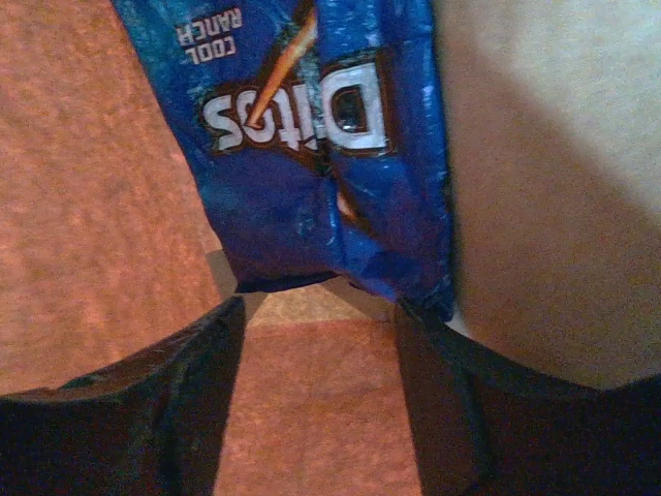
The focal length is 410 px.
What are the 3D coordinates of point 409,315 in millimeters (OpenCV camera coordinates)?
(24, 19, 123)

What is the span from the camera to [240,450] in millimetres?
178

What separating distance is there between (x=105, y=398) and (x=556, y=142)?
0.321 feet

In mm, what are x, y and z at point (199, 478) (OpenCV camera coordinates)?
(-31, 53, 94)

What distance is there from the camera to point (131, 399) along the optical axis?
0.06 m

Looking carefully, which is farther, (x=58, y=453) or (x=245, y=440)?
(x=245, y=440)

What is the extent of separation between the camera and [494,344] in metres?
0.14

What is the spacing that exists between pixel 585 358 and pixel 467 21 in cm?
9.1

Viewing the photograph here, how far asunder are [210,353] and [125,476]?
0.128 feet

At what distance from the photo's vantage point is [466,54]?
4.33 inches

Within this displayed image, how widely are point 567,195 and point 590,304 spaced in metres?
0.03

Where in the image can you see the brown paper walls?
(93,156)

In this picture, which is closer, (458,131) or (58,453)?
(58,453)

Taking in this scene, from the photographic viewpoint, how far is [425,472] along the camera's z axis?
106mm

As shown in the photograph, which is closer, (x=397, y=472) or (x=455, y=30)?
(x=455, y=30)

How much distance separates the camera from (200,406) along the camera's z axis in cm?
9.4

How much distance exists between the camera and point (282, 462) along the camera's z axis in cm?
17.4

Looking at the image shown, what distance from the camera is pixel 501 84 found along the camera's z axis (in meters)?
0.10
